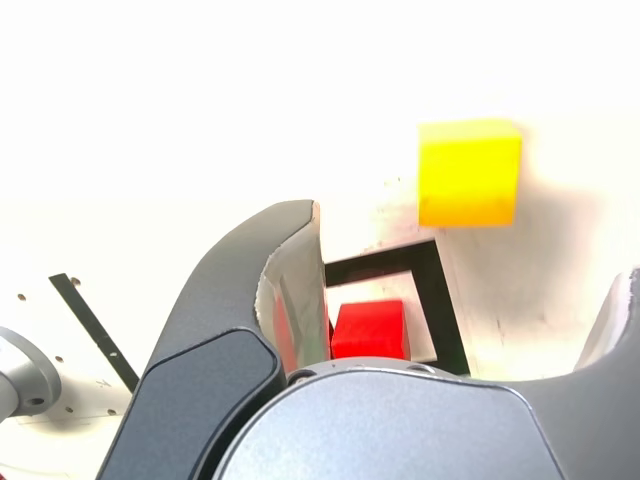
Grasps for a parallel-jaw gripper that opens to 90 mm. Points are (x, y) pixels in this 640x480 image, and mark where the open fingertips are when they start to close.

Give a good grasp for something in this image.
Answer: [[393, 166], [527, 163]]

